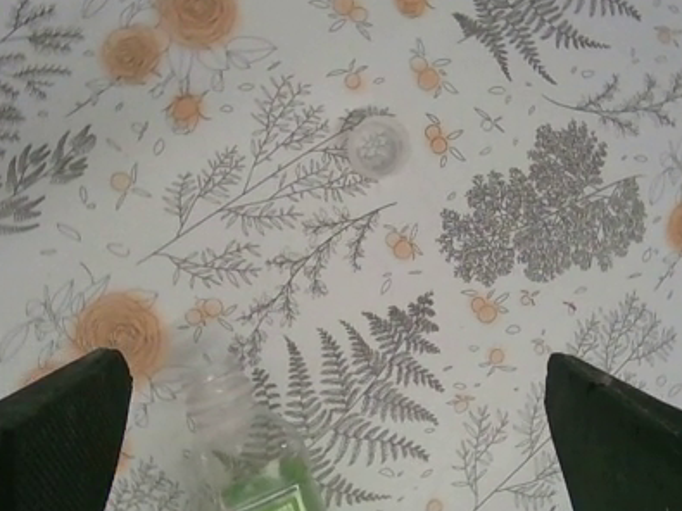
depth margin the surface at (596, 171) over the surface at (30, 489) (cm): 31
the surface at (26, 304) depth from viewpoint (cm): 32
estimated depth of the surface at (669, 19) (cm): 42
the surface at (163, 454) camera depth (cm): 33
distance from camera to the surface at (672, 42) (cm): 42
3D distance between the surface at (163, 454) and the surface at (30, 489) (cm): 26
